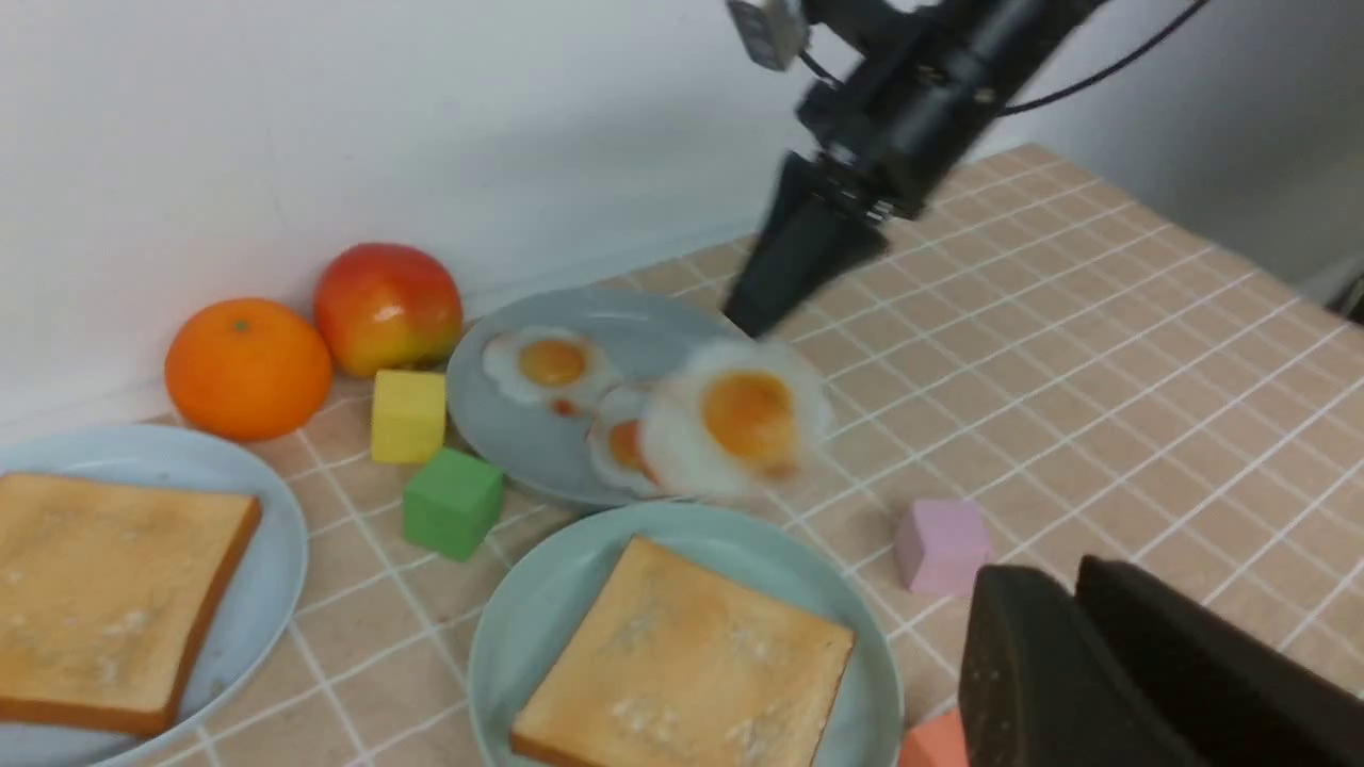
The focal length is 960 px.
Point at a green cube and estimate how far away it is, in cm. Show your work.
Pixel: (452, 496)
Edge pixels: (433, 550), (469, 456)
Size in pixels = sqrt((469 - 433)^2 + (550 - 456)^2) = 101 px
Actual size: about 4.9 cm
Depth = focal length * actual size / size in pixels = 960 * 4.9 / 101 = 46.6 cm
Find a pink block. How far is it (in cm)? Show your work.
Pixel: (940, 536)
Edge pixels: (894, 545), (990, 550)
Size in pixels = sqrt((990 - 894)^2 + (550 - 545)^2) = 96 px
Actual size: about 4.7 cm
Depth = focal length * actual size / size in pixels = 960 * 4.7 / 96 = 47.0 cm
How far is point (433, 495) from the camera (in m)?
0.45
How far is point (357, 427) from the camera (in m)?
0.53
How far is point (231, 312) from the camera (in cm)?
49.6
